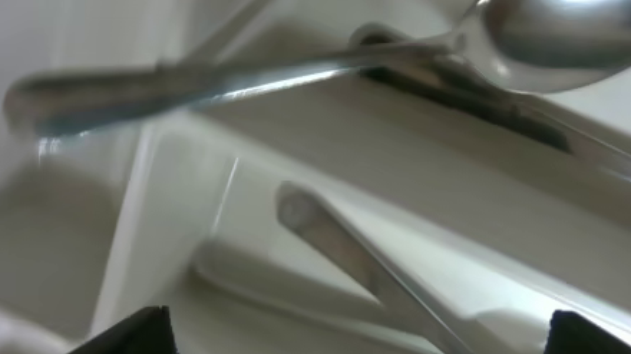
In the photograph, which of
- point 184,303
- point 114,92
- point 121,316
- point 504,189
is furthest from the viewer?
point 184,303

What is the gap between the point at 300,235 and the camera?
18.9cm

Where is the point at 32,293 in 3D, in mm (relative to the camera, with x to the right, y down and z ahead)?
(-108, 44, 189)

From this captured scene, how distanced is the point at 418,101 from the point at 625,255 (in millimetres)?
85

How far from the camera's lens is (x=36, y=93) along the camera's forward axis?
0.128 m

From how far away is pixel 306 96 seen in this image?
160mm

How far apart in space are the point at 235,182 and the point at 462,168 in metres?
0.089

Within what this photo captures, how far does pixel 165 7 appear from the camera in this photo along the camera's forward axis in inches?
7.18

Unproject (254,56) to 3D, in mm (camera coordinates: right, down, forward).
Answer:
(-20, -41, 160)

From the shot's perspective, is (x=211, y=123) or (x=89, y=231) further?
(x=89, y=231)

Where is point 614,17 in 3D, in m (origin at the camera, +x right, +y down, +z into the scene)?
(0.094, -0.050, 0.136)

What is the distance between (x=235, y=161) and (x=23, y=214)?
10.4cm

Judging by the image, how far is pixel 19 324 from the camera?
0.592 feet

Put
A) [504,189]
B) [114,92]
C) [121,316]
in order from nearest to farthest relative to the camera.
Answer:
[114,92], [504,189], [121,316]

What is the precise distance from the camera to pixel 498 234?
0.439 ft

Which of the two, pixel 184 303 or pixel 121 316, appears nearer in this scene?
pixel 121 316

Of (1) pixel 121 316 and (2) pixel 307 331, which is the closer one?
(1) pixel 121 316

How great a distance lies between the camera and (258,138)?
137mm

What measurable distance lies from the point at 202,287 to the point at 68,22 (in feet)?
0.395

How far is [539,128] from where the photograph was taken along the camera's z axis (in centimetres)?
15.4

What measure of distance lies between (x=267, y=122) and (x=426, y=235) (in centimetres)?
5.8

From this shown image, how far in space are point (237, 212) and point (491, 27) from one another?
0.390 ft

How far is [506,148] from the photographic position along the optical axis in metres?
0.158
